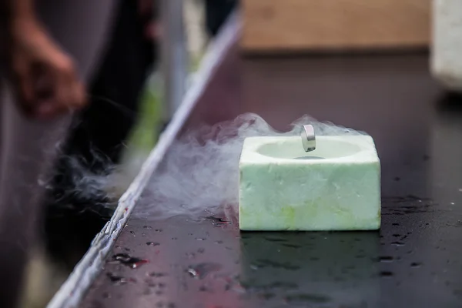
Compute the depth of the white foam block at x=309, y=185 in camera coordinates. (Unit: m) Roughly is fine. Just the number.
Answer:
0.70
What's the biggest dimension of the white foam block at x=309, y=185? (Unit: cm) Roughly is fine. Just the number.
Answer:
10
